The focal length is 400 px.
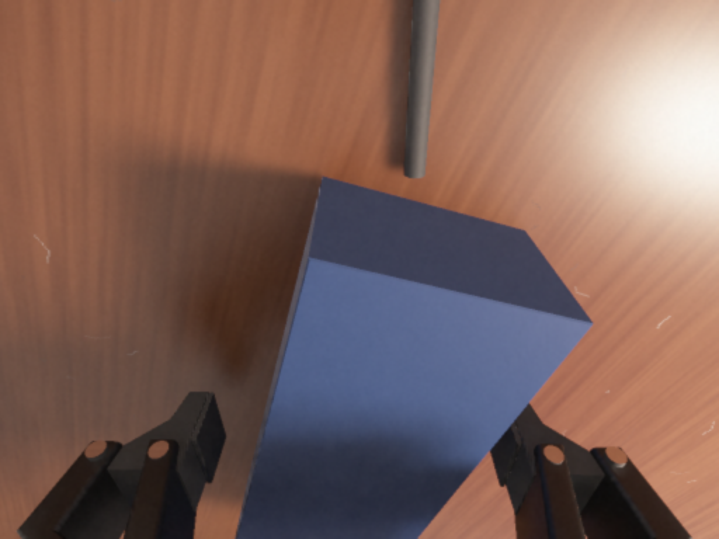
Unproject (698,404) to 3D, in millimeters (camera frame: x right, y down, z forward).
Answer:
(116, 46, 137)

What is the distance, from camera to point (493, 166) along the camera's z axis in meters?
0.089

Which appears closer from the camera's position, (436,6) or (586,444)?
(436,6)

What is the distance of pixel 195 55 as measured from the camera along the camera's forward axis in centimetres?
7.6

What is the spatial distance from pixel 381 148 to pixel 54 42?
65 mm

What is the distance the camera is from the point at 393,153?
0.087 meters

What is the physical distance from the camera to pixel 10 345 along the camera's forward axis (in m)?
0.118

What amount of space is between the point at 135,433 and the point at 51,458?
0.040 metres

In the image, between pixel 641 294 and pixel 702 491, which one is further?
pixel 702 491

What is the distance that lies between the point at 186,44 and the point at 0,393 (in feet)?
0.426

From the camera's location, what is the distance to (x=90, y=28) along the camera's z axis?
0.073 metres

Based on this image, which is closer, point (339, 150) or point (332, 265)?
point (332, 265)

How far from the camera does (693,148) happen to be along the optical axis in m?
0.087

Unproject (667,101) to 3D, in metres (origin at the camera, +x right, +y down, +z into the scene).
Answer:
(0.063, -0.034, 0.081)

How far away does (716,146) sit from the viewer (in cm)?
8.7

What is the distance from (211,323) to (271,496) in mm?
48

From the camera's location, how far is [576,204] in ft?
0.308
